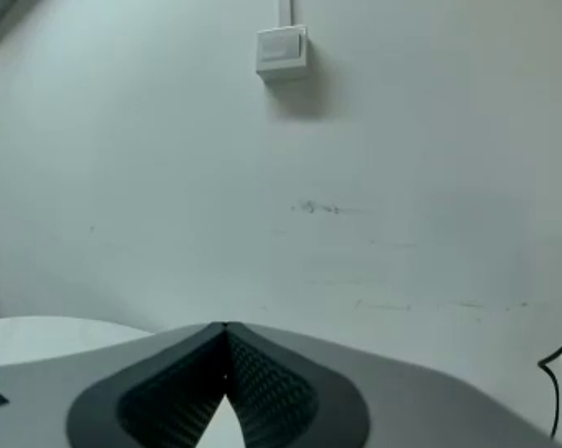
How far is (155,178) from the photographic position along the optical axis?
0.48 m

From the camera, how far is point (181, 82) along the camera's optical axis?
1.476ft

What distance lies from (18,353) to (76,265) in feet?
1.13

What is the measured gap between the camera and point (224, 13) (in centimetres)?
41.6

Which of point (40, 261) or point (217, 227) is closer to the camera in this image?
point (217, 227)

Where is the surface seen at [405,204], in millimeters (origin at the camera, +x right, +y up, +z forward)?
(194, 27, 384)

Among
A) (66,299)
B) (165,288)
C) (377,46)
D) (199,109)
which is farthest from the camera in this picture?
(66,299)

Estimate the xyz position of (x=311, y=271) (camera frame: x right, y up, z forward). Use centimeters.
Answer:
(5.1, -7.9, 42.1)

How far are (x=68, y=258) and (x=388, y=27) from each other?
0.97 meters

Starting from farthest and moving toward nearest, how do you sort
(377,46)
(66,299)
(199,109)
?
(66,299) → (199,109) → (377,46)

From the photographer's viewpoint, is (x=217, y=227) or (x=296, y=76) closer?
(x=296, y=76)

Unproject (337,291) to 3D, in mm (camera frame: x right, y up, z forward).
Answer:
(94, -110, 415)

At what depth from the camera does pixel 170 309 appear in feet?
1.61

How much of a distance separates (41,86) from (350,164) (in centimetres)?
112.8

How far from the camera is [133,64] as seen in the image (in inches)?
18.79

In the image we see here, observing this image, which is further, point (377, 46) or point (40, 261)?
point (40, 261)

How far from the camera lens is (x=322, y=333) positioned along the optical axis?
42.2 cm

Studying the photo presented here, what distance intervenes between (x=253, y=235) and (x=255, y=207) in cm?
4.9

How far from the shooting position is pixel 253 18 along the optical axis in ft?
1.33

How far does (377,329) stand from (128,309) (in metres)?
0.53

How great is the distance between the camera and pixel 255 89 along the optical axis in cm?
41.8

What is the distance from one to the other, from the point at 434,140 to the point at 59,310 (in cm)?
107.2

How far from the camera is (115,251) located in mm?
519
